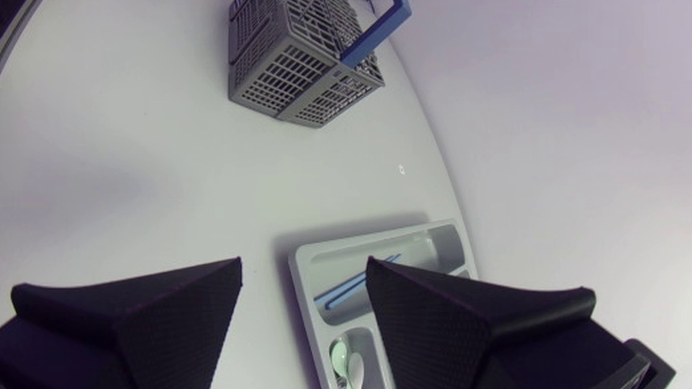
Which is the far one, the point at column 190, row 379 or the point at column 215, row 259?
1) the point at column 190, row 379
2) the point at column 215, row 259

2)

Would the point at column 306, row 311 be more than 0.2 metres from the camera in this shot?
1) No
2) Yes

2)

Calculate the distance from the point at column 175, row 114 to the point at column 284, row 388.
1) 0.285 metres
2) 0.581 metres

1)

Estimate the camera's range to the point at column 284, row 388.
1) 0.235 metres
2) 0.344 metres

1)

